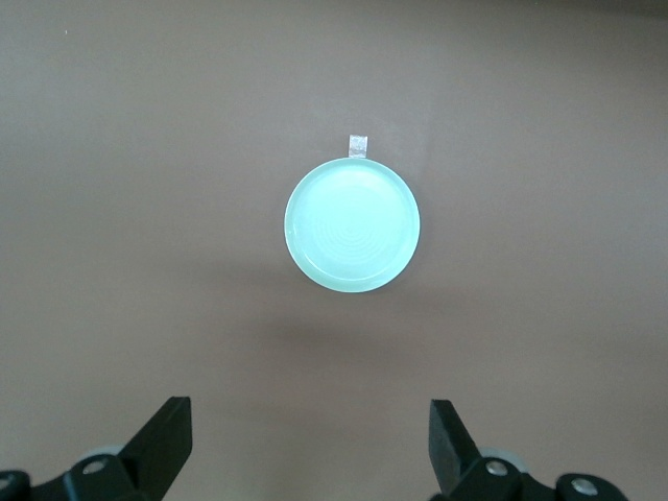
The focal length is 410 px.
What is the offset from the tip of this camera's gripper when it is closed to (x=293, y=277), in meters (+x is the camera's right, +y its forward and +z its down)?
(-0.052, 0.420, -0.030)

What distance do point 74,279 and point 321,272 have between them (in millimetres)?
369

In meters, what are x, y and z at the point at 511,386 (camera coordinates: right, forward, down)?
(0.258, 0.595, 0.195)

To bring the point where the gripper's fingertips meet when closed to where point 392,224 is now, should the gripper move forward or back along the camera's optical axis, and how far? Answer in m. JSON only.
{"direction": "forward", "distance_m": 0.399}

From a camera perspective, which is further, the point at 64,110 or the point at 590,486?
the point at 64,110

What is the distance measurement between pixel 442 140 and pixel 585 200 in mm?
214

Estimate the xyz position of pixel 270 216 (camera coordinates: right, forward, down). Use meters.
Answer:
(-0.094, 0.572, -0.054)

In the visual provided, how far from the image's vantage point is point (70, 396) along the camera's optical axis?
2.048 feet

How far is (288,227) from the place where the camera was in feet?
1.840

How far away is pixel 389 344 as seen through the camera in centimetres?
59.4

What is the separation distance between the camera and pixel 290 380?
607 mm

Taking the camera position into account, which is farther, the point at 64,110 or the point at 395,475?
the point at 395,475

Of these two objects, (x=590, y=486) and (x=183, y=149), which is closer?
(x=590, y=486)

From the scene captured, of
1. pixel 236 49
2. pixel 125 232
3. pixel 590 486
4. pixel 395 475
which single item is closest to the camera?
pixel 590 486

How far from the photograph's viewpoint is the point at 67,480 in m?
0.100

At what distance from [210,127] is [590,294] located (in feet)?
1.911

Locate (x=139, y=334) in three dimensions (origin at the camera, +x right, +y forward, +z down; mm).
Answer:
(-298, 605, 120)

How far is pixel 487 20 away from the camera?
0.523 metres

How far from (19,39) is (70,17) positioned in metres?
0.078

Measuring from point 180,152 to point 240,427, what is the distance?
419 mm

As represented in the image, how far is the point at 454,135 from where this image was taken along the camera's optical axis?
54.5 centimetres

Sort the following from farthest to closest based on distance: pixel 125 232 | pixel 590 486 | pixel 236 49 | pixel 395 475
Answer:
1. pixel 395 475
2. pixel 125 232
3. pixel 236 49
4. pixel 590 486

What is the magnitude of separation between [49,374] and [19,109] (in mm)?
393

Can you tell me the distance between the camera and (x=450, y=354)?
0.592m

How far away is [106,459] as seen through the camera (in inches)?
4.24

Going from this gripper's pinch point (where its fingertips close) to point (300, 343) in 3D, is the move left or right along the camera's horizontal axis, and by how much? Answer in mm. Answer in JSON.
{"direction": "left", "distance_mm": 45}

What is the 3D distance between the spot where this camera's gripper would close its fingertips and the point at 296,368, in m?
0.456
